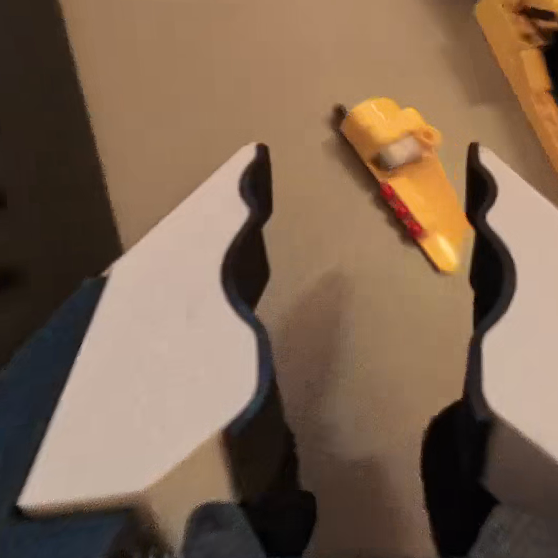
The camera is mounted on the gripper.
Compute the depth of point <141, 475> in camera coordinates. Tell me briefly.
Answer: The camera is 7.1 centimetres from point <141, 475>.
Pick the nearer of point <111, 487> and point <461, 66>. Tell me briefly.
Answer: Point <111, 487>.
how far is point <140, 303> from point <141, 475> in real life
Tell me briefly.
Answer: Looks like 3.0 centimetres.
I need to know: is point <140, 303> nearer the camera than point <24, 504> is? Reply YES or NO.
Answer: NO
Tell me the distance from the viewpoint to point <165, 339>. Tell me briefly.
Answer: Somewhere near 8.7 centimetres.
Any idea how far point <111, 487> is from point <461, 66>? Tell me briefly.
Answer: Looks like 19.9 centimetres.
